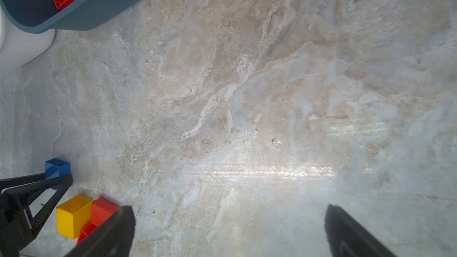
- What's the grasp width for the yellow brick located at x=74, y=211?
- 4.5 cm, roughly.
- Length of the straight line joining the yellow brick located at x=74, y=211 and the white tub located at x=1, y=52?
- Best guess: 20.8 cm.
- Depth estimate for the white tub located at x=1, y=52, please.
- 23.7 cm from the camera.
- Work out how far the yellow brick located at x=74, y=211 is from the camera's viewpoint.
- About 28.3 cm.
